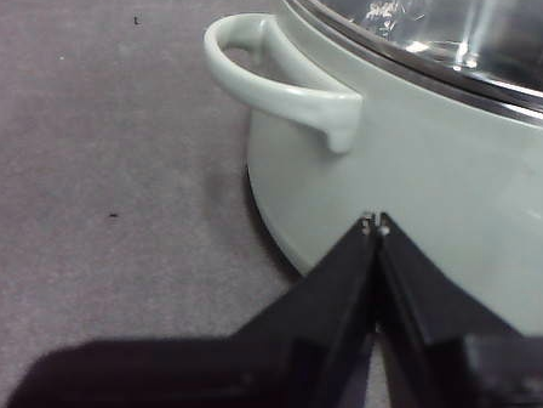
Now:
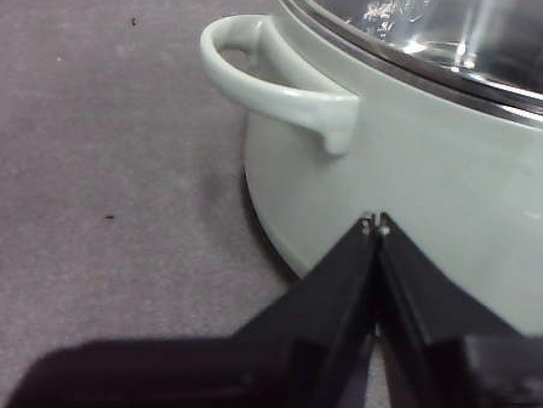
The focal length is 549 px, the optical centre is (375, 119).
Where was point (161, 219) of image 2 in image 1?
[164, 217]
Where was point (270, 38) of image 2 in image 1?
[274, 37]
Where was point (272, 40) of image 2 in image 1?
[275, 39]
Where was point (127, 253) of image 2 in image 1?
[131, 251]
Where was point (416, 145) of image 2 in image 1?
[419, 143]
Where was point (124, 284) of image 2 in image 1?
[127, 282]
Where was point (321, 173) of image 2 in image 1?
[324, 171]
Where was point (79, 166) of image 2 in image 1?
[82, 165]
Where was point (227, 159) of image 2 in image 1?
[229, 158]
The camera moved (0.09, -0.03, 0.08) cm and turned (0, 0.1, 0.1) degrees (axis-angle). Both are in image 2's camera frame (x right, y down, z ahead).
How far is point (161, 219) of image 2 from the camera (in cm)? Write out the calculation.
Match in image 1: (164, 217)
Lens distortion: small
Corrected for the turn = (164, 217) rotated by (0, -0.1, -0.1) degrees = (163, 217)
Parallax in x = 163 - 161 = 2 px, too small to triangulate
Depth ≈ 29.4 cm
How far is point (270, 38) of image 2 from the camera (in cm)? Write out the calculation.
Match in image 1: (274, 37)
Lens distortion: small
Corrected for the turn = (274, 37) rotated by (0, -0.1, -0.1) degrees = (273, 37)
Parallax in x = 273 - 270 = 3 px, too small to triangulate
Depth ≈ 23.2 cm
